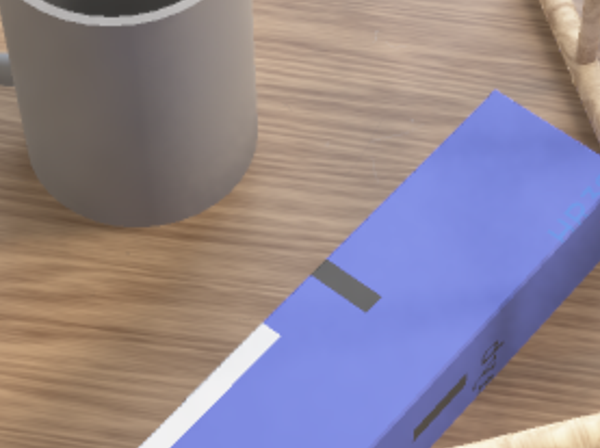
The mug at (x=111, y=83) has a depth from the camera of 56.0 centimeters.
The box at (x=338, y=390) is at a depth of 53.8 centimeters.
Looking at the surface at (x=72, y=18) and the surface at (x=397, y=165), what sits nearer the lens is the surface at (x=72, y=18).
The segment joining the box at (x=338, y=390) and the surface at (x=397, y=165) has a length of 11.1 centimeters.
